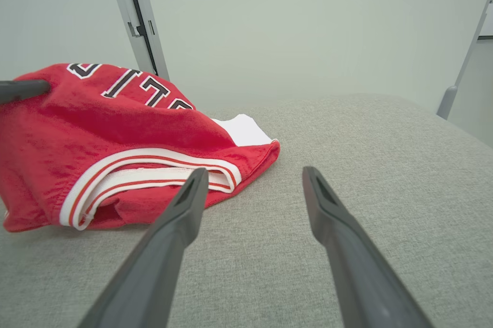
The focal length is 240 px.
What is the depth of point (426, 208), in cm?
22.3
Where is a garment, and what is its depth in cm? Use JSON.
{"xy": [101, 143], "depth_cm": 21.9}
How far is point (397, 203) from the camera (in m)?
0.229
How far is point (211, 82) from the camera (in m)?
0.729
